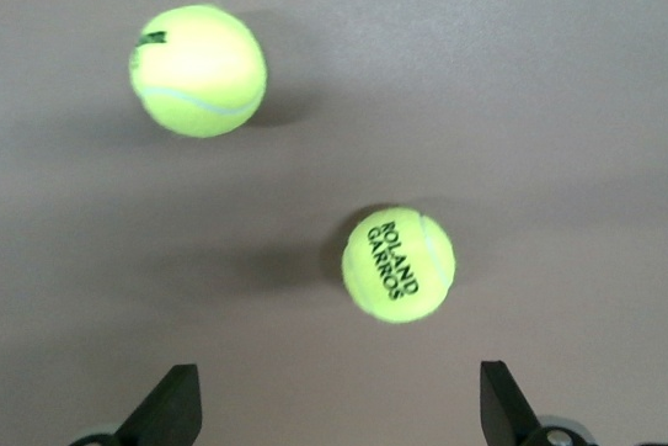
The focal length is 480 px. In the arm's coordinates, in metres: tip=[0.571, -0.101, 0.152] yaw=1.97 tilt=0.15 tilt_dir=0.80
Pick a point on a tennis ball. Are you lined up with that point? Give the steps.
Tennis ball: pixel (198, 73)
Going straight down, the gripper lands at: (338, 229)
Gap right in the image ≈ -0.065 m
Gap up in the image ≈ 0.100 m
Image right, in the arm's axes = (cos(yaw), sin(yaw)) = (cos(1.97), sin(1.97)) = (-0.389, 0.921)
Image up, in the arm's axes = (-sin(yaw), cos(yaw)) = (-0.921, -0.389)
Move = gap right × image right + gap up × image up = -0.065 × (-0.389, 0.921) + 0.100 × (-0.921, -0.389) = (-0.067, -0.099) m
New position = tip + move = (0.571, -0.101) + (-0.067, -0.099) = (0.504, -0.200) m
Length of the move = √((-0.067)² + (-0.099)²) = 0.120 m
Lined up (within 0.02 m)? 0.120 ≥ 0.02, so no
